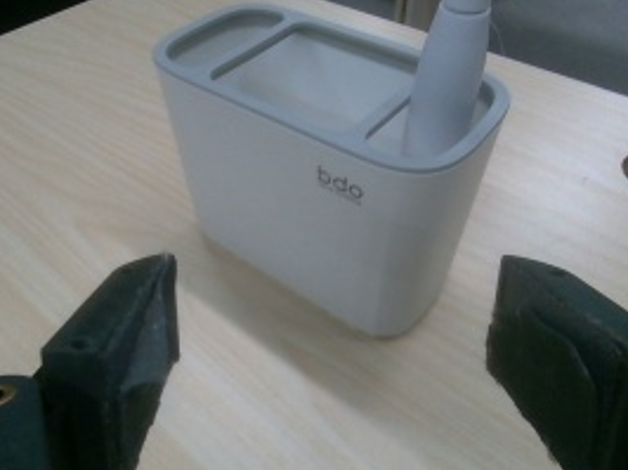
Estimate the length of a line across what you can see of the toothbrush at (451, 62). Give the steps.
True size ≈ 2.2 cm
Endpoints: (421, 57), (483, 69)
Apparent size = √((483 − 421)² + (69 − 57)²) = 63 px
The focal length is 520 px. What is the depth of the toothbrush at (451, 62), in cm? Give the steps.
Depth = focal length × true size / apparent size = 520 × 2.2 / 63 = 18.2 cm
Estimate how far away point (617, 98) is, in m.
0.395
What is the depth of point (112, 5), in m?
0.523
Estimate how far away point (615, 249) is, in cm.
29.2
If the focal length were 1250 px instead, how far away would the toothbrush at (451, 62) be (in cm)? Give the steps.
Depth = focal length × true size / apparent size = 1250 × 2.2 / 63 = 43.7 cm
